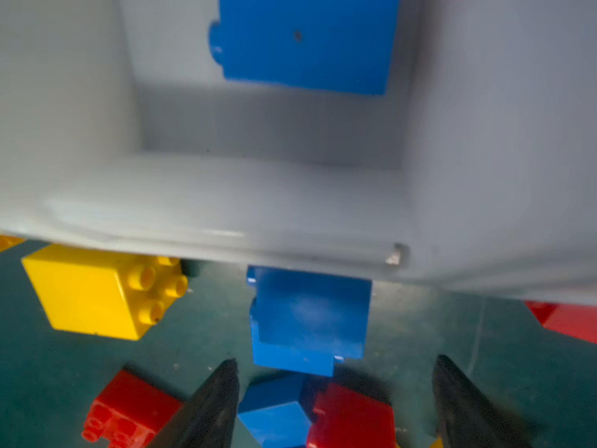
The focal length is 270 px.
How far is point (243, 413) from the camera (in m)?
0.144
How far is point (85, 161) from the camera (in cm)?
8.0
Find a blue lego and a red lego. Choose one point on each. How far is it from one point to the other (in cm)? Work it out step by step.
Blue lego: pixel (315, 43), depth ≈ 6.2 cm
Red lego: pixel (130, 411), depth ≈ 15.2 cm
Gap across the image ≈ 17.7 cm
Depth gap = 15.2 - 6.2 = 9.0 cm
Straight-line distance = sqrt(gap across the image^2 + depth gap^2) = sqrt(17.7^2 + 9.0^2) = 19.9 cm
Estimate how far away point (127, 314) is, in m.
0.104
